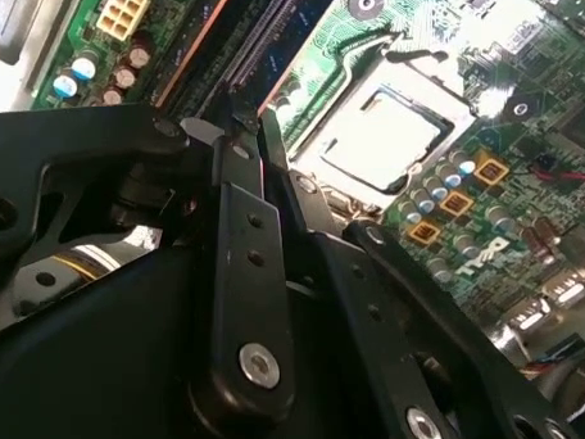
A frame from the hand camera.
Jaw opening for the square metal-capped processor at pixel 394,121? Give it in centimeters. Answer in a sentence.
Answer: To fit around the square metal-capped processor at pixel 394,121, the fingers should spread 5.5 cm.
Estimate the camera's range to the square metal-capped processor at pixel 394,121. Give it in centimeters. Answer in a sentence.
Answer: Seen from the camera, the square metal-capped processor at pixel 394,121 lies at a depth of 18.5 cm.
